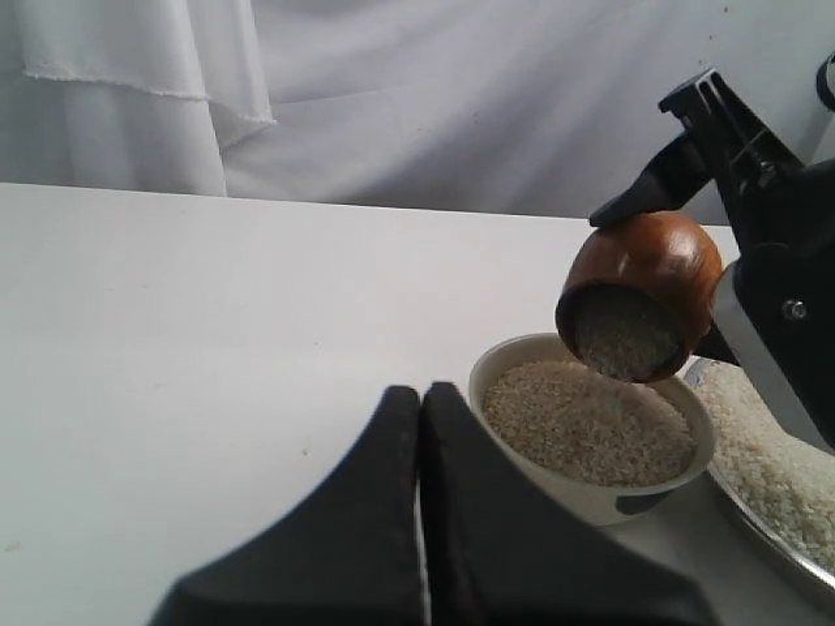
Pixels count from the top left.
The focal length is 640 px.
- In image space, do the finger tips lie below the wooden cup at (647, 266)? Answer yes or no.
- yes
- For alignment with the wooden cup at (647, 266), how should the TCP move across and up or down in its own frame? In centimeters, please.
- right 10.0 centimeters / down 2.0 centimeters
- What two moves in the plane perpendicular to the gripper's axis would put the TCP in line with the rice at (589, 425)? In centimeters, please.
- right 9.8 centimeters / down 13.4 centimeters
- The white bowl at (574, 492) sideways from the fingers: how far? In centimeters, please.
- right 7.6 centimeters
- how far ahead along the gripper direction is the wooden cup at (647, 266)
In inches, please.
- 6.6 inches
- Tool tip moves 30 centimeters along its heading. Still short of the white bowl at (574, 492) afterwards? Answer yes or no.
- no
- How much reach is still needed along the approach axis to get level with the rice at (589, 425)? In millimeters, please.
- 216 millimeters
